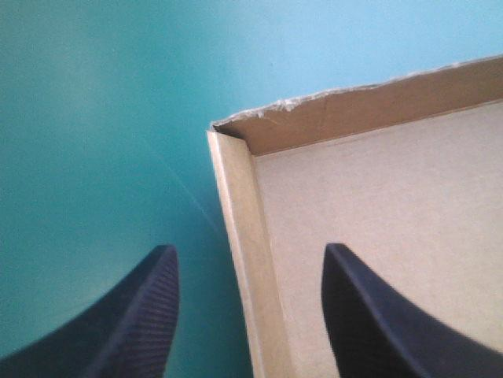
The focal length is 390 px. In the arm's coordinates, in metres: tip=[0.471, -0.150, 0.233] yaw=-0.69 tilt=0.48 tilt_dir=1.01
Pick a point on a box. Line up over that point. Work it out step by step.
Box: at (387, 169)
Going straight down, the gripper lands at: (266, 238)
Error right in the picture ≈ 0.083 m
Error up in the picture ≈ 0.045 m
Picture right, in the arm's axes = (cos(yaw), sin(yaw)) = (cos(-0.69), sin(-0.69)) = (0.771, -0.637)
Picture up, in the arm's axes = (-sin(yaw), cos(yaw)) = (0.637, 0.771)
Move = error right × picture right + error up × picture up = 0.083 × (0.771, -0.637) + 0.045 × (0.637, 0.771) = (0.093, -0.018) m
Goal = tip + move = (0.471, -0.150) + (0.093, -0.018) = (0.564, -0.168) m
Length of the move = √(0.093² + (-0.018)²) = 0.095 m
Already lined up (within 0.02 m)? 0.095 ≥ 0.02, so no
